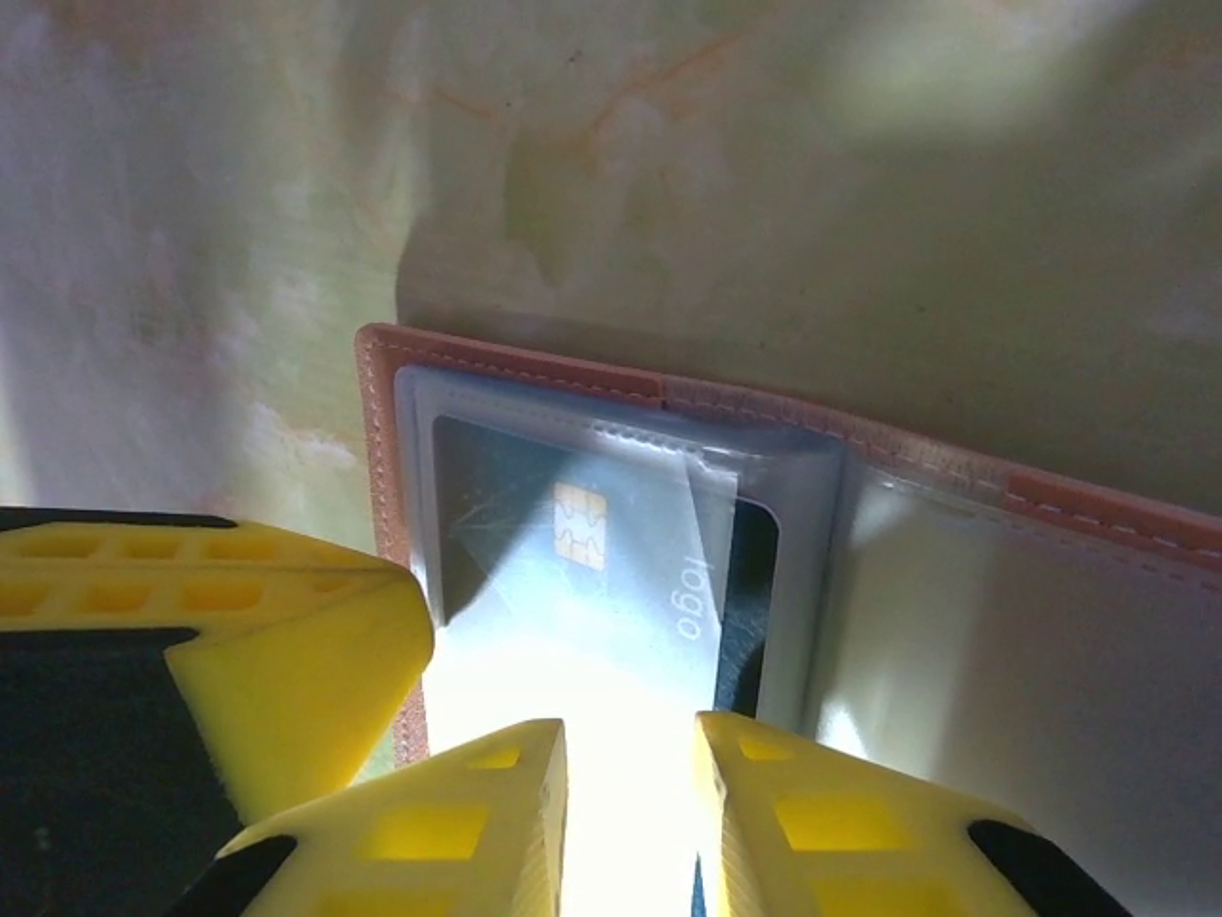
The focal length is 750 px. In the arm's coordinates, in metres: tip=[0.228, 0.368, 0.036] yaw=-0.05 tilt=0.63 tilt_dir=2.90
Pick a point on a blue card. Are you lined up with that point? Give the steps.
Blue card: pixel (611, 556)
Spot straight below the gripper: (664, 717)
Error right in the picture ≈ -0.007 m
Error up in the picture ≈ 0.022 m
Picture right, in the arm's axes = (cos(yaw), sin(yaw)) = (cos(-0.05), sin(-0.05)) = (0.999, -0.050)
Picture up, in the arm's axes = (-sin(yaw), cos(yaw)) = (0.050, 0.999)
Move = error right * picture right + error up * picture up = -0.007 * (0.999, -0.050) + 0.022 * (0.050, 0.999) = (-0.006, 0.022) m
Target = tip + move = (0.228, 0.368) + (-0.006, 0.022) = (0.222, 0.390) m
Length of the move = sqrt((-0.006)^2 + 0.022^2) = 0.023 m
Lined up (within 0.02 m)? 0.023 >= 0.02, so no
